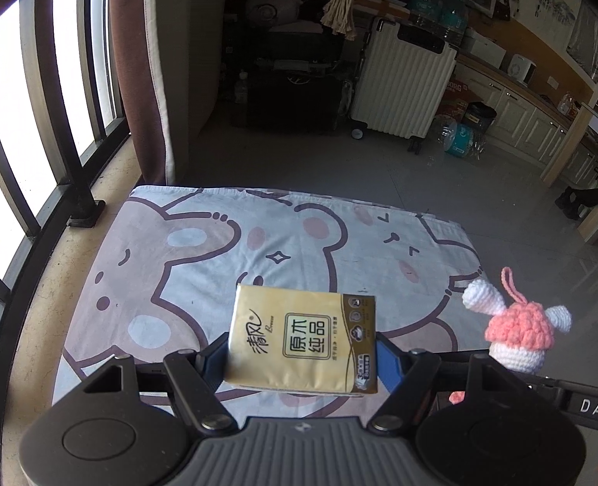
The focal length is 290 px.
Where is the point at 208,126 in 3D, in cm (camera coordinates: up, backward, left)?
(46.3, -103.5, 35.4)

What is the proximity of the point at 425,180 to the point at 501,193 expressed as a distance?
1.670 ft

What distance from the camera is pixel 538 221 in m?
1.089

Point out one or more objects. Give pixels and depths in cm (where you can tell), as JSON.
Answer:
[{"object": "white suitcase", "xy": [404, 93], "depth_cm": 98.7}, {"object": "bear-print cloth", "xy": [210, 244], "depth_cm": 44.5}, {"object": "gold tissue pack", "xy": [305, 339], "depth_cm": 12.5}, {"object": "window railing", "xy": [43, 124]}]

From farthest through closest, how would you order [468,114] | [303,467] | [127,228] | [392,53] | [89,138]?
[468,114]
[392,53]
[89,138]
[127,228]
[303,467]

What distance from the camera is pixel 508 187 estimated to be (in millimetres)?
1236

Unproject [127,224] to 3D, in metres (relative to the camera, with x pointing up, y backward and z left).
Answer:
(0.039, -0.450, 0.304)

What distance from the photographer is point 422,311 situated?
1.366ft

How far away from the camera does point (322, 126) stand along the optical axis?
1066 millimetres

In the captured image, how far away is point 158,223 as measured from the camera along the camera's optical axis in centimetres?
45.7

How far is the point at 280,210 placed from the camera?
19.92 inches

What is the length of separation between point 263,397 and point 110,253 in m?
0.336

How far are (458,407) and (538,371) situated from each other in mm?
136

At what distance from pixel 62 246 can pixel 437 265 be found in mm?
754

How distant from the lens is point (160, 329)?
0.338m

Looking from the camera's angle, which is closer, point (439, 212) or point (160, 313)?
point (160, 313)

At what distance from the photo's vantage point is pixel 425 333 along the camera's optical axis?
39.1 centimetres

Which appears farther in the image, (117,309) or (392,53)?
(392,53)
